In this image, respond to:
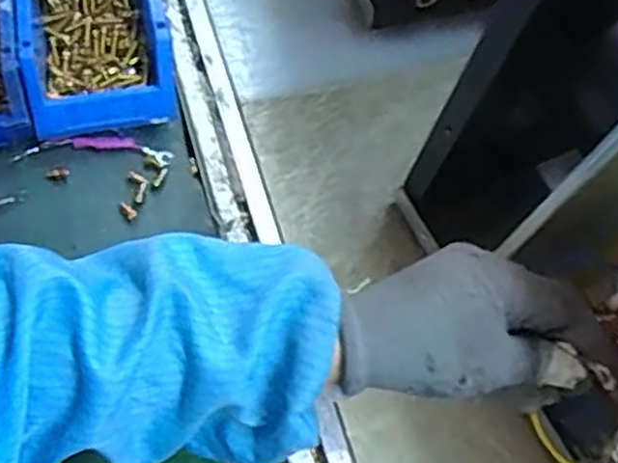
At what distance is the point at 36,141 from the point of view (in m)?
0.504

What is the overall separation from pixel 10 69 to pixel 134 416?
26.2 cm

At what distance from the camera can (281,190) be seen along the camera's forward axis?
0.560 metres

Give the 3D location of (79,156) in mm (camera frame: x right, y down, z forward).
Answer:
(-177, -57, 523)

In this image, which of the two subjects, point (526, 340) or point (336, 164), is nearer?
point (526, 340)

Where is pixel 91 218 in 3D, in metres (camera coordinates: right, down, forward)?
(-0.161, -0.009, 0.505)

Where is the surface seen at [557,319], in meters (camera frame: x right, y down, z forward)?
(0.118, 0.042, 0.379)

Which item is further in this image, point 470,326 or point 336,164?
point 336,164

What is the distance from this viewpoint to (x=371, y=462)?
489mm

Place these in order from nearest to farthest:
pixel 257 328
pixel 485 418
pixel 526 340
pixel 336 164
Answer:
1. pixel 257 328
2. pixel 526 340
3. pixel 485 418
4. pixel 336 164

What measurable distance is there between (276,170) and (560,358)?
257 millimetres

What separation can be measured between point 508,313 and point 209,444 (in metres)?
0.170

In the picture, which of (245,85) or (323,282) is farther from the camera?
(245,85)

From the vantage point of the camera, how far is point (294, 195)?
1.835 feet

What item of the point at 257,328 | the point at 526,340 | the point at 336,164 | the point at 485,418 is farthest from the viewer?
the point at 336,164

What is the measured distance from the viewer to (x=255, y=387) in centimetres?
34.4

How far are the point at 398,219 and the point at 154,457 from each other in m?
0.277

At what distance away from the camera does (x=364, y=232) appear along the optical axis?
55.7cm

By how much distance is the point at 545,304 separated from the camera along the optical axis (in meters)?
0.374

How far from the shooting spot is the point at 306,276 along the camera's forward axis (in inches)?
13.56

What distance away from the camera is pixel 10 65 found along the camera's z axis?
462 millimetres

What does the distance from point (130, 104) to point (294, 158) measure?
13.9 centimetres

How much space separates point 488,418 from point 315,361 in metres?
0.215
